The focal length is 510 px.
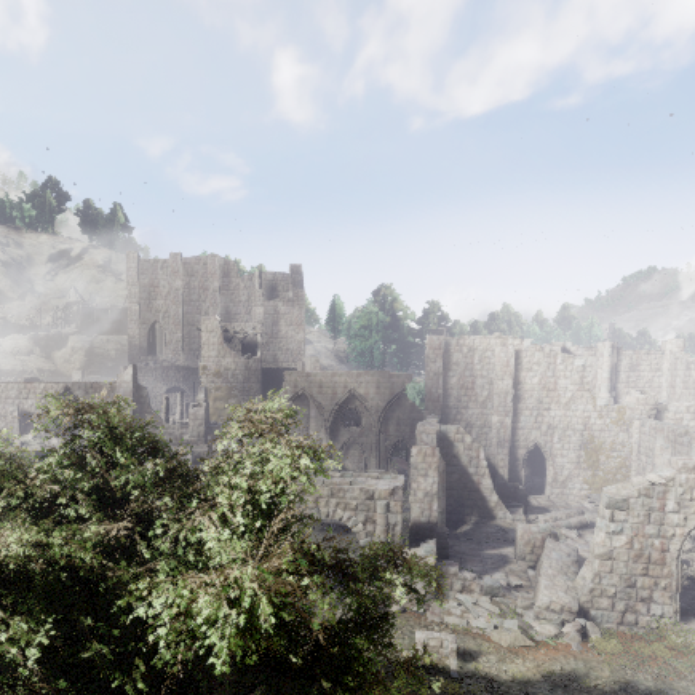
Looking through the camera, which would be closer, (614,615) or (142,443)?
(142,443)

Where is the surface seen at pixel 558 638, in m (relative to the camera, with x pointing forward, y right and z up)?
(17.66, 7.43, -10.39)

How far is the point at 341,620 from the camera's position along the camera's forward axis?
846 centimetres

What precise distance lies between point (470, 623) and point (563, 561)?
542 centimetres

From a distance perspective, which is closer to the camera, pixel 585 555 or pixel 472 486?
pixel 585 555

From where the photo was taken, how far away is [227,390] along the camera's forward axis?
164ft

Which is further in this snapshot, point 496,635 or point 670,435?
point 670,435

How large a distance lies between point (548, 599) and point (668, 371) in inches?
1334

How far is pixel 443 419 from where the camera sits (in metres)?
39.8

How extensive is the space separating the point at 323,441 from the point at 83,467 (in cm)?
3364

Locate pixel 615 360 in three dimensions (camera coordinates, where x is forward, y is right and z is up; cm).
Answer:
(4636, 2295, -153)

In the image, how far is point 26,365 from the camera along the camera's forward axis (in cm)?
7189

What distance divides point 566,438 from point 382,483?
21993 mm

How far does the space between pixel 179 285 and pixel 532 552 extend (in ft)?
158

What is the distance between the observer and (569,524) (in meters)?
29.6

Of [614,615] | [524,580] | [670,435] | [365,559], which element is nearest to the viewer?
[365,559]

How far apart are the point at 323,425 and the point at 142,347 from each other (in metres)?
28.8

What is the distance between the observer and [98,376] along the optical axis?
67.9 m

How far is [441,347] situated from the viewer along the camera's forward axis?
131ft

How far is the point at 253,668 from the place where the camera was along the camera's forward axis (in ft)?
24.6

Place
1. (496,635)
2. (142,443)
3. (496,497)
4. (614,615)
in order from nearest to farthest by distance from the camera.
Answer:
(142,443) → (496,635) → (614,615) → (496,497)

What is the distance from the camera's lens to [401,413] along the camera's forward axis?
40.5 metres

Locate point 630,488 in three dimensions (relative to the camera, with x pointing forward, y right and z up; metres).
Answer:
(19.09, 10.25, -5.28)
